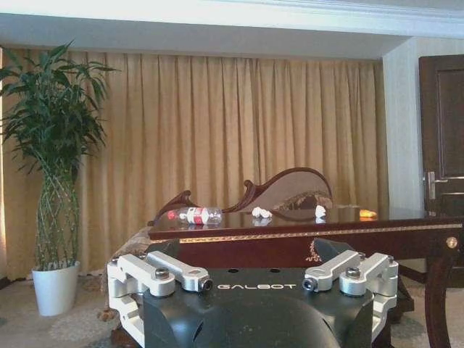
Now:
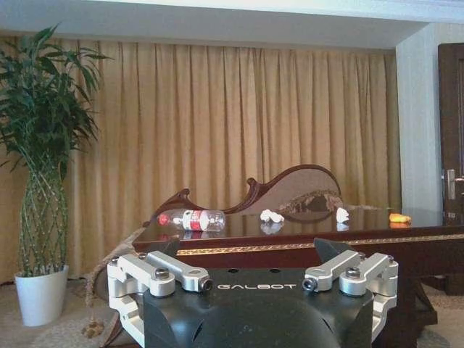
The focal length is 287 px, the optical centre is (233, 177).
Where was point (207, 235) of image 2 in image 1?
[207, 227]
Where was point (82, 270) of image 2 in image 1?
[89, 267]
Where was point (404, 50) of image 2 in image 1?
[390, 61]
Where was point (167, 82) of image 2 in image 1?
[170, 90]
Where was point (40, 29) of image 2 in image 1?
[56, 45]
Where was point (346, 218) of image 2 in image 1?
[323, 214]
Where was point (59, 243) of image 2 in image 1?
[71, 240]
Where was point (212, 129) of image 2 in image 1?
[211, 134]
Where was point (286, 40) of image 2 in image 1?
[280, 51]
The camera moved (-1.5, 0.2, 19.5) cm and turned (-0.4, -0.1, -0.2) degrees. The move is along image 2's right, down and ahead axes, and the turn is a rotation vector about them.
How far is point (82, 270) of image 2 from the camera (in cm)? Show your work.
Match in image 1: (89, 267)
Lens distortion: small
Corrected for the turn = (89, 267) rotated by (0.4, 0.1, 0.2) degrees = (90, 264)
Shift in x = 90 − 82 = 8 px, too small to triangulate
Depth by eye ≈ 272.8 cm
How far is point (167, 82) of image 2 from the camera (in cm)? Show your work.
Match in image 1: (170, 90)
Lens distortion: small
Corrected for the turn = (170, 90) rotated by (0.4, 0.1, 0.2) degrees = (171, 88)
Shift in y = 88 − 82 = 6 px, too small to triangulate
Depth by eye ≈ 287.5 cm
